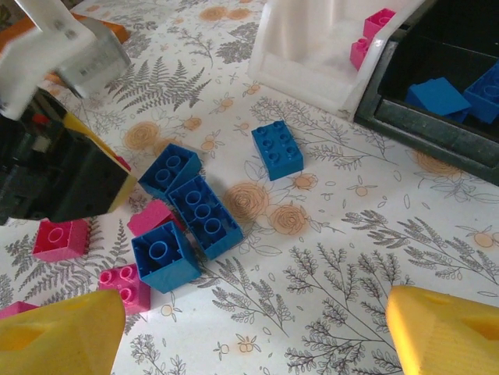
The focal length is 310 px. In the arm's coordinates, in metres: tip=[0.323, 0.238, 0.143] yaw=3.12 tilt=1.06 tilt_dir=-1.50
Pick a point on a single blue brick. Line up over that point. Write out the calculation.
Single blue brick: pixel (277, 148)
Spot straight below the gripper: (285, 354)
Gap right in the image ≈ 0.006 m (measured in the arm's xy plane; from this camera angle, the point appears left of the landing spot)
Gap up in the image ≈ 0.155 m
Image right, in the arm's axes = (cos(yaw), sin(yaw)) = (cos(3.12), sin(3.12)) = (-1.000, 0.022)
Image up, in the arm's axes = (-sin(yaw), cos(yaw)) = (-0.022, -1.000)
Move = gap right · image right + gap up · image up = 0.006 · (-1.000, 0.022) + 0.155 · (-0.022, -1.000) = (-0.009, -0.155) m
New position = tip + move = (0.323, 0.238) + (-0.009, -0.155) = (0.314, 0.083) m
Distance to move = √((-0.009)² + (-0.155)²) = 0.155 m
Lined up before the move (within 0.02 m)? 0.155 ≥ 0.02, so no
